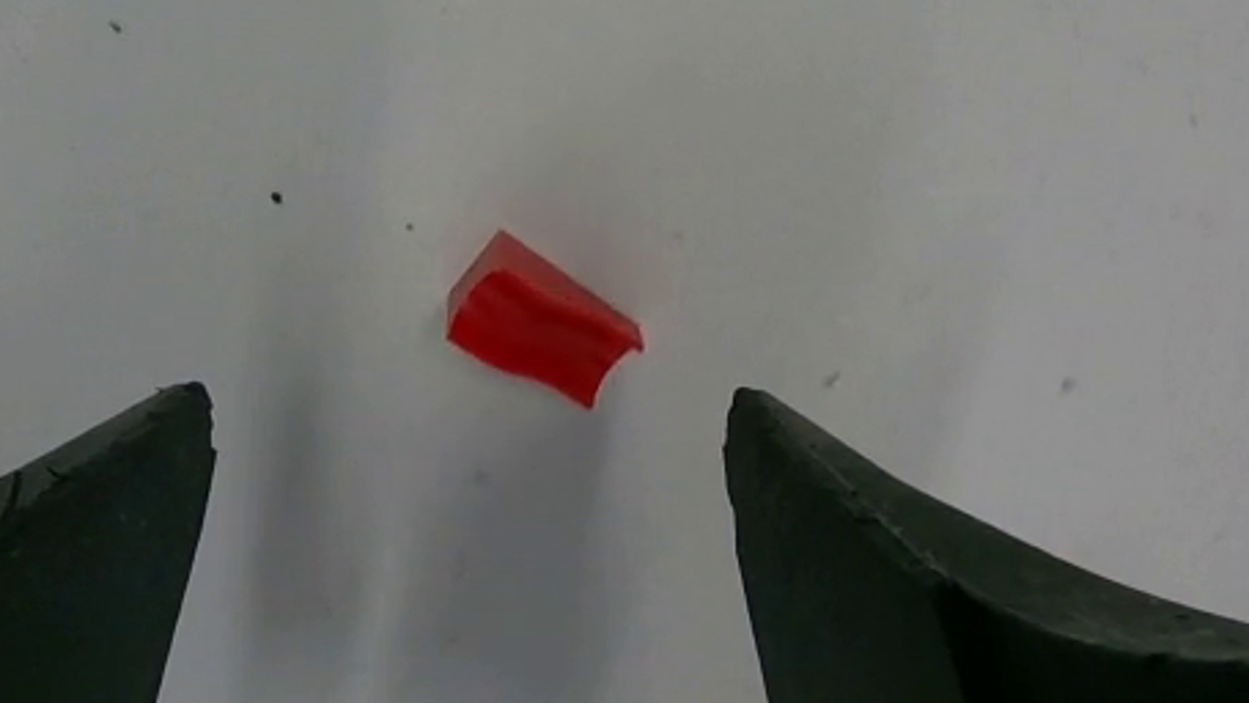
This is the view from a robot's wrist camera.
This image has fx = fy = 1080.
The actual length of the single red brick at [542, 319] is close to 0.031 meters.
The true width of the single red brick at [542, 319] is 0.019 meters.
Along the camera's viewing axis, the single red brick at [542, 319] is 0.180 meters out.
